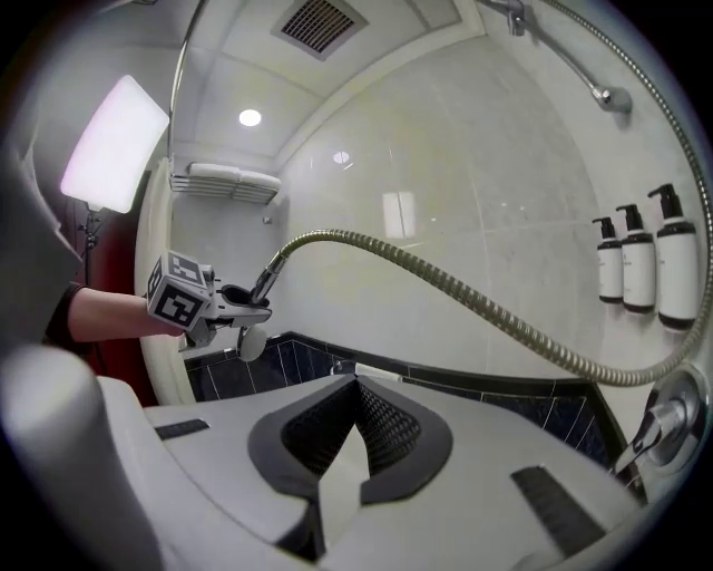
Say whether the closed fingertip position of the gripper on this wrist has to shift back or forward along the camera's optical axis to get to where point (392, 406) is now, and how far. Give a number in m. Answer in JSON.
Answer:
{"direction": "back", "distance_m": 0.036}

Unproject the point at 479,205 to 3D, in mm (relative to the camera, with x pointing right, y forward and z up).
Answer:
(324, 365, 225)

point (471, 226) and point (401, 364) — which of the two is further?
point (401, 364)

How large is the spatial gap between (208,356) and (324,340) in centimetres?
70.0

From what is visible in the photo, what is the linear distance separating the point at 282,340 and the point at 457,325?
3.551ft

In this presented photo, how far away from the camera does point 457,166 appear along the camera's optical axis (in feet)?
1.24

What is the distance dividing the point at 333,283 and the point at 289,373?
0.83m

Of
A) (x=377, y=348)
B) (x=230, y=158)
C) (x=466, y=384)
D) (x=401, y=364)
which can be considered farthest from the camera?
(x=230, y=158)

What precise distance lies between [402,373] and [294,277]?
81.1 cm

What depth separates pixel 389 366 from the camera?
61.8cm

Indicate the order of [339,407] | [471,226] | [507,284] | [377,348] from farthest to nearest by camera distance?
[377,348] > [471,226] > [507,284] > [339,407]

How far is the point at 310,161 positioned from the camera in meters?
0.80

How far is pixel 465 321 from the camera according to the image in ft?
1.41

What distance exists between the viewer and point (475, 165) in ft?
1.14

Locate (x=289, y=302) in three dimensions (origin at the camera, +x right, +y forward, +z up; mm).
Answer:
(-478, 1111, -89)

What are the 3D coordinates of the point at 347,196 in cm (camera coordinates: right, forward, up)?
(-4.8, 66.1, 39.6)

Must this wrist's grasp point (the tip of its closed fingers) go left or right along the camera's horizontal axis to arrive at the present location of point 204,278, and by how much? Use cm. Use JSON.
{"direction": "left", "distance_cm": 23.2}

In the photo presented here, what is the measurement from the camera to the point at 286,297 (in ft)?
3.68

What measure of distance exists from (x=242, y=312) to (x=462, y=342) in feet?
1.80

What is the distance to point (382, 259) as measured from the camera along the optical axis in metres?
0.59

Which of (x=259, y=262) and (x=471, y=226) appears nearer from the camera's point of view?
(x=471, y=226)

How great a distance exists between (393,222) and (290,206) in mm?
767

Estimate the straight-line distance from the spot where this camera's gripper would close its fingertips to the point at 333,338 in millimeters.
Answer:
758

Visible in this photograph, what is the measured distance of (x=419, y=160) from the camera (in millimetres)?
445

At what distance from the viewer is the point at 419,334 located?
0.53 m

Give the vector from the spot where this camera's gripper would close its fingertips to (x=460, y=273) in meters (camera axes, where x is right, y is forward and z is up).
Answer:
(0.292, 0.320, 0.098)

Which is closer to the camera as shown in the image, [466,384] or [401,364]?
[466,384]
